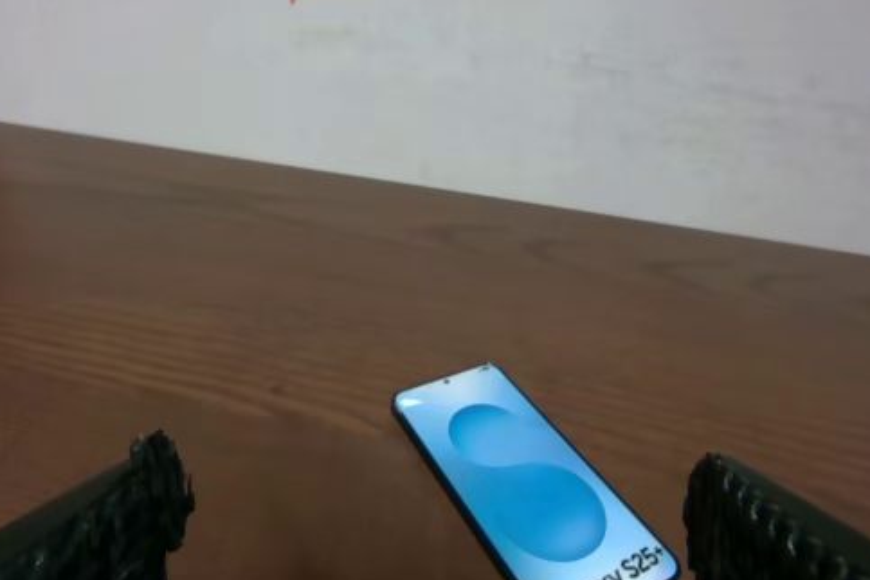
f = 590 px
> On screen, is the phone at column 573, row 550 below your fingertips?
yes
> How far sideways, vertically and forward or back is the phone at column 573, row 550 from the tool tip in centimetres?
6.2 cm right / 15.4 cm down / 11.3 cm forward
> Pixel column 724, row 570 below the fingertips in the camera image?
yes
